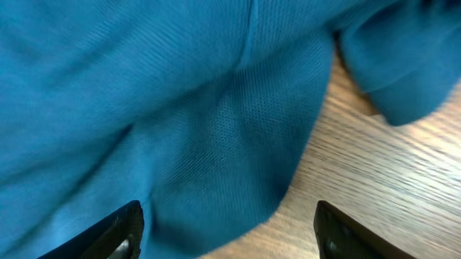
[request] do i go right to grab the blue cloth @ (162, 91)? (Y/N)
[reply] N
